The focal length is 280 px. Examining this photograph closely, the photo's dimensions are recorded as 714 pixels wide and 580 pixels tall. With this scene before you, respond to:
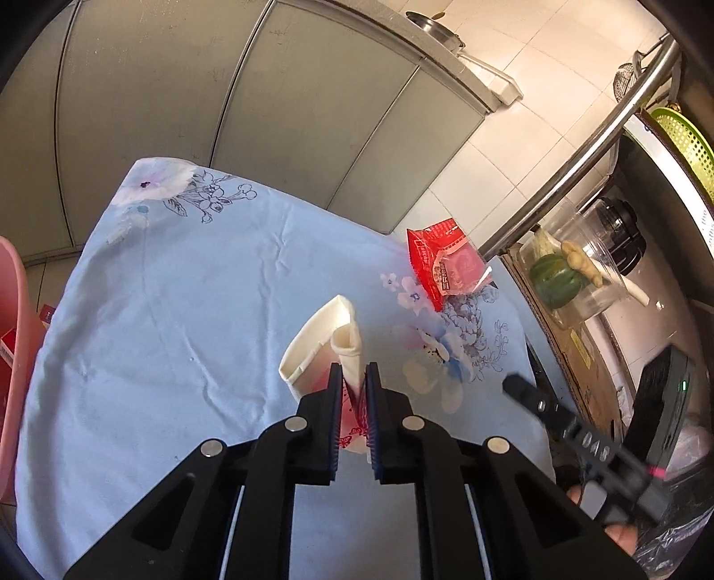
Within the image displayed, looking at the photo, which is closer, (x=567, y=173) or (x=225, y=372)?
(x=225, y=372)

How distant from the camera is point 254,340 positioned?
6.69 inches

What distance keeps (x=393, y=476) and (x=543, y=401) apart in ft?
0.48

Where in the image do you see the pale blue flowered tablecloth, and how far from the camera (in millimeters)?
(179, 312), 151 millimeters

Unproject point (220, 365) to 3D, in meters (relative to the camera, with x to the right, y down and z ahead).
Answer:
(-0.081, 0.038, 0.149)

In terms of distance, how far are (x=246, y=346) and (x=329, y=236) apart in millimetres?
136

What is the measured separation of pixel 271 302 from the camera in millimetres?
192

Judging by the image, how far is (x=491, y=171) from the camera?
0.75 metres

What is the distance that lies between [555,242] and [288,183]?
64.8 centimetres

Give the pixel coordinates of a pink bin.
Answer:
(9, 334)

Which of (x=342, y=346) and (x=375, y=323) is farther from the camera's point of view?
(x=375, y=323)

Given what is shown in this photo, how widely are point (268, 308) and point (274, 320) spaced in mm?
10

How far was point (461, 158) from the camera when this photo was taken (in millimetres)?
823

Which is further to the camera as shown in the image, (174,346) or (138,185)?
(138,185)

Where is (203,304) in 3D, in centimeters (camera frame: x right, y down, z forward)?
(-10.0, 0.2, 16.3)

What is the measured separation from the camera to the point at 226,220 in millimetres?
205

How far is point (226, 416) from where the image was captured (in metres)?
0.14

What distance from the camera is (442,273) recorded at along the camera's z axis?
0.26 m

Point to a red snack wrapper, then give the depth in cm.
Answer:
(446, 263), 27.0 cm

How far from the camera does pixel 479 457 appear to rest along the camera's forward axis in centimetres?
6.6
